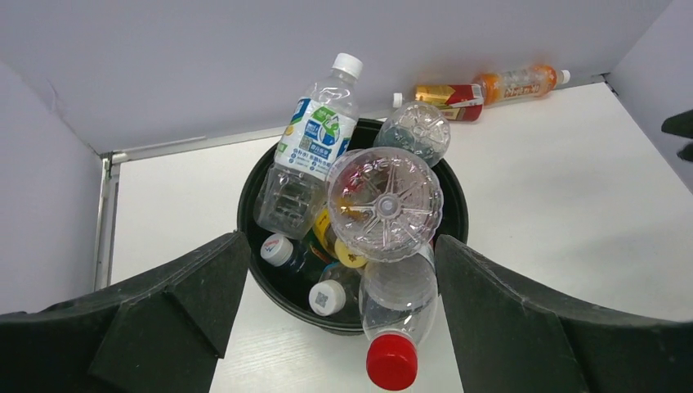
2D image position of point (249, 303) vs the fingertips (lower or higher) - lower
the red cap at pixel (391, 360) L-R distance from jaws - right by 0.029 meters
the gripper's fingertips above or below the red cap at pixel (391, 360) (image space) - above
